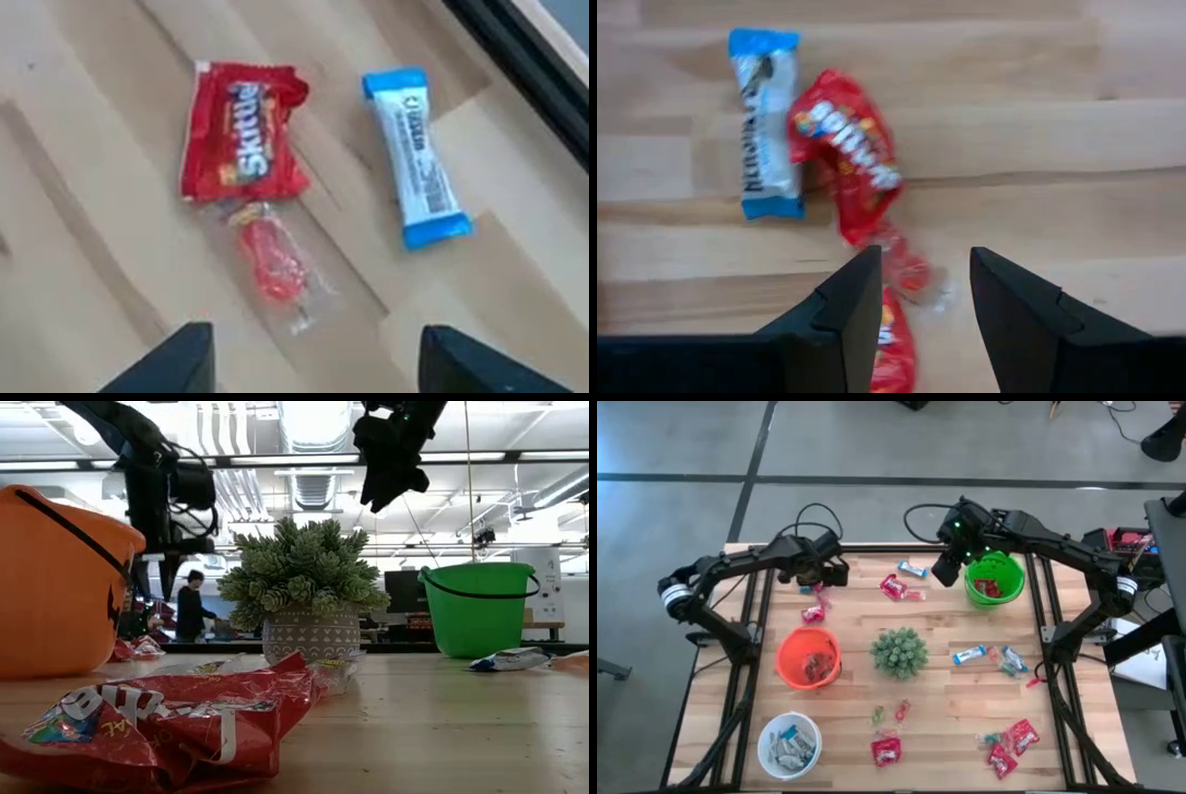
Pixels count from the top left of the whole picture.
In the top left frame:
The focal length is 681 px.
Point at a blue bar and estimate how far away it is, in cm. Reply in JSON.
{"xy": [413, 185], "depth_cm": 34.1}
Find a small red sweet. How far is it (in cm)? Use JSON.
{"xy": [275, 263], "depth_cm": 34.8}
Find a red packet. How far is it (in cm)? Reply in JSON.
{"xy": [239, 131], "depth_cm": 34.8}
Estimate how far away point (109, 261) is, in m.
0.358
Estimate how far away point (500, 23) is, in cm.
35.9
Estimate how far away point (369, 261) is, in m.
0.349
